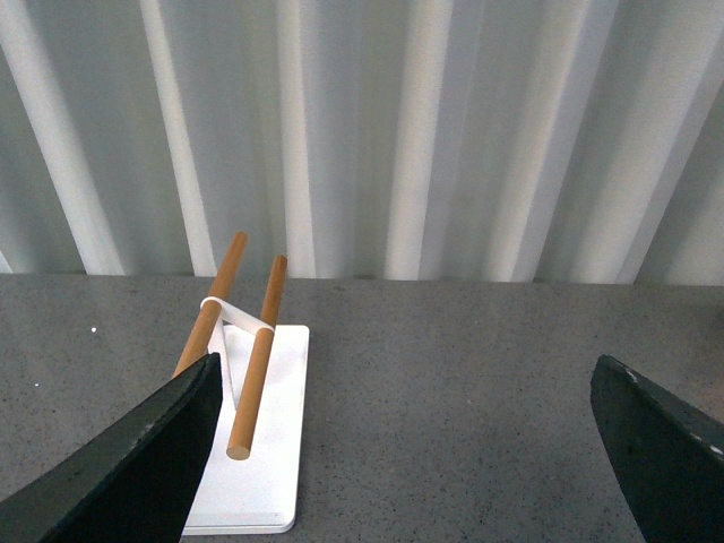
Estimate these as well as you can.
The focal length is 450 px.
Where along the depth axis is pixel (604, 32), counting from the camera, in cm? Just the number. 50.6
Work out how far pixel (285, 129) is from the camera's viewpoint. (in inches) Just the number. 21.8
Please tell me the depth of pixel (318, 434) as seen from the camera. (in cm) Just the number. 42.8
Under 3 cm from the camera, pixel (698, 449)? No.
